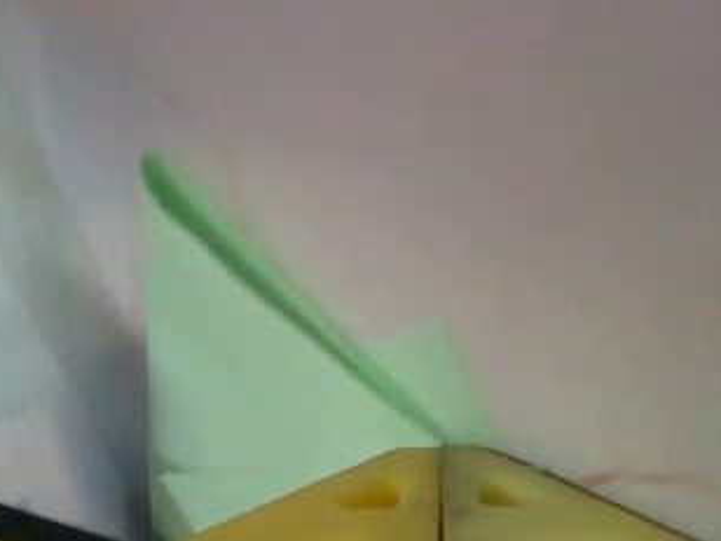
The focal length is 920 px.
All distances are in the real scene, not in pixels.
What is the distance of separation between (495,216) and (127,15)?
7.7cm

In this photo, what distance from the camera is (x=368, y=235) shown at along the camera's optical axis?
0.321 ft

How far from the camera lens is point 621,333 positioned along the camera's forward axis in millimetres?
72

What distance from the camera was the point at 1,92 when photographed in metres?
0.203

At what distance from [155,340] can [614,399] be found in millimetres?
104

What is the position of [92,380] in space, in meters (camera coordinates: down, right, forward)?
(0.024, -0.058, 0.210)

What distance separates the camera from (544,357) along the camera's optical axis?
81 millimetres

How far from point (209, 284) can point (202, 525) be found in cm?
5.6

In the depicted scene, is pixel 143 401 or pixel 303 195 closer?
pixel 303 195

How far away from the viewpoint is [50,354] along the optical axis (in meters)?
0.234

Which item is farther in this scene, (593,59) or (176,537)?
(176,537)

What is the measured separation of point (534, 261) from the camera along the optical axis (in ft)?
0.255

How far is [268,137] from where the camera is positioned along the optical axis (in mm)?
109

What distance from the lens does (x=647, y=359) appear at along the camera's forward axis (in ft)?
0.233

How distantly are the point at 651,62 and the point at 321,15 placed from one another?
4.1 centimetres

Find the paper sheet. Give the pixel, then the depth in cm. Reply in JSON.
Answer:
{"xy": [258, 389], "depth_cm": 13.4}

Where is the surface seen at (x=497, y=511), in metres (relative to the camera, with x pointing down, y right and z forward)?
(0.020, 0.011, 0.078)

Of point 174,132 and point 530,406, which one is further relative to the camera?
point 174,132
